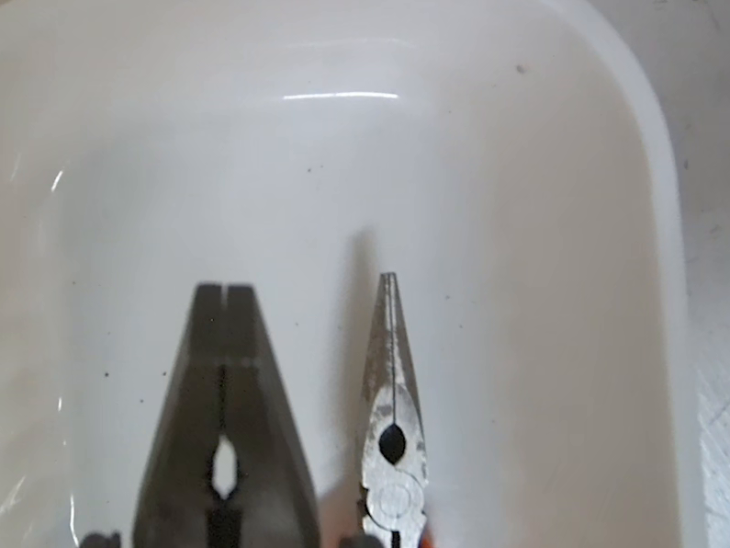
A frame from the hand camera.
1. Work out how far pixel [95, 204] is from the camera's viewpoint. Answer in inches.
roughly 6.9 in
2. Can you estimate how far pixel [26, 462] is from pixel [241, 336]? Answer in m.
roughly 0.132 m
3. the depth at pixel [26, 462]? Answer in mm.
roughly 177 mm
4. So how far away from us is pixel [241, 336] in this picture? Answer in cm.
roughly 8.9 cm
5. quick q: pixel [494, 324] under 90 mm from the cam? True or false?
false
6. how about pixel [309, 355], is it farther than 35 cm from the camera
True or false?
false
